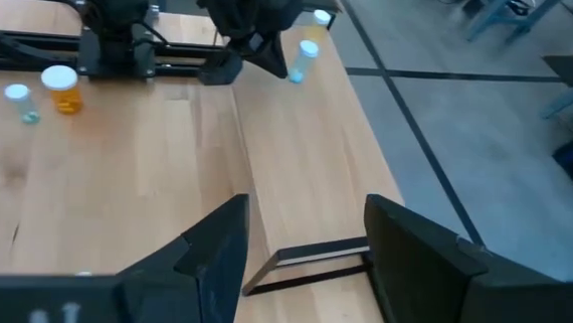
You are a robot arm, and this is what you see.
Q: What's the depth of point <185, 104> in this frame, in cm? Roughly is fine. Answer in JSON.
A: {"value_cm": 59}
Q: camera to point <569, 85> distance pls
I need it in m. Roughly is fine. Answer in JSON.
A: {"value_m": 2.89}
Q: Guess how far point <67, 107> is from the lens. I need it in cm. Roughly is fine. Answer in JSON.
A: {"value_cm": 50}
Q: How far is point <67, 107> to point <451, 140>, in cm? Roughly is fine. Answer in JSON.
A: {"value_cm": 207}
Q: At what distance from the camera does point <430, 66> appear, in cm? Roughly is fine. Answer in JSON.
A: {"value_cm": 247}
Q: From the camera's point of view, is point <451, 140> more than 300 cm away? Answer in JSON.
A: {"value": false}
